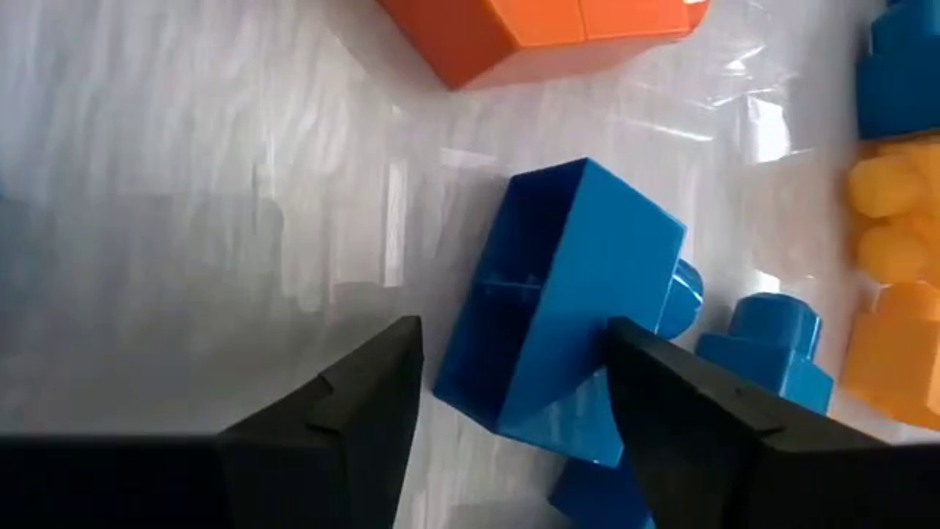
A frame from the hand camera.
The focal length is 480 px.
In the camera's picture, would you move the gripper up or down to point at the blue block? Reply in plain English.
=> In my own camera frame, to point at the blue block I have to go up.
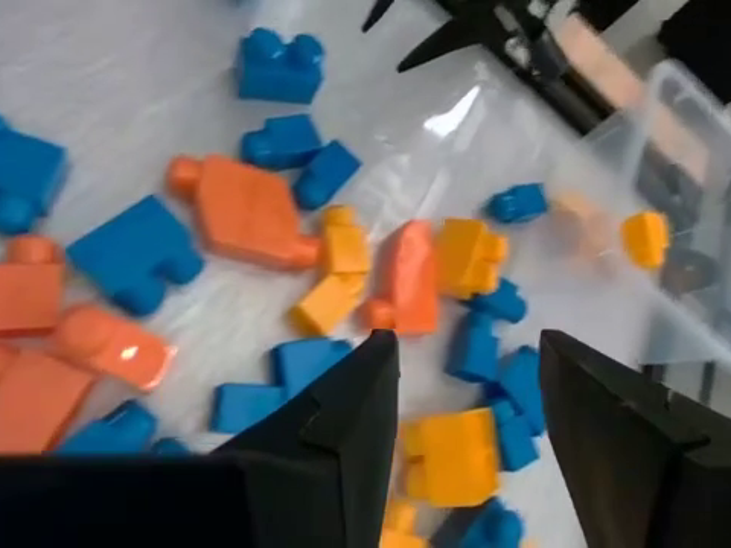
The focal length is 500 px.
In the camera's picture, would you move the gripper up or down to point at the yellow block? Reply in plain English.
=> In my own camera frame, to point at the yellow block I have to go down.
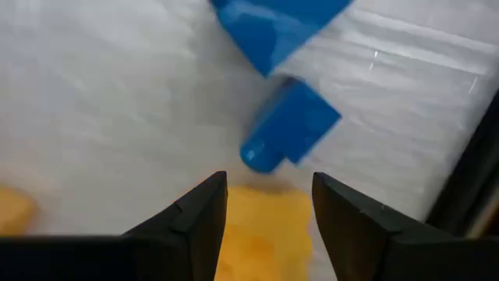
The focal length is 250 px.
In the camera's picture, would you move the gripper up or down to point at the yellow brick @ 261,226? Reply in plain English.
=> In my own camera frame, to point at the yellow brick @ 261,226 I have to go down.
